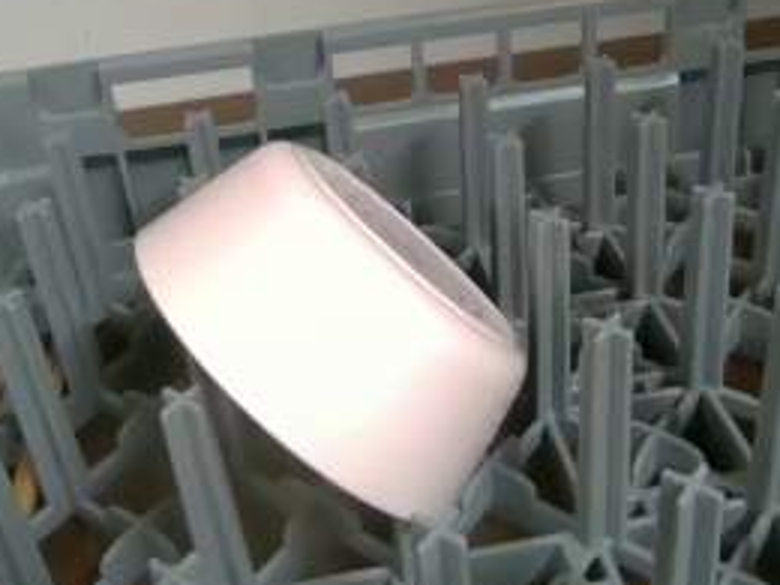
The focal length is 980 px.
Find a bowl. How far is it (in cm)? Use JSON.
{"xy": [337, 328], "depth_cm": 24.0}
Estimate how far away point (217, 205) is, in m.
0.264
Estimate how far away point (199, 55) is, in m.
0.431
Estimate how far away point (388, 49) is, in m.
0.462
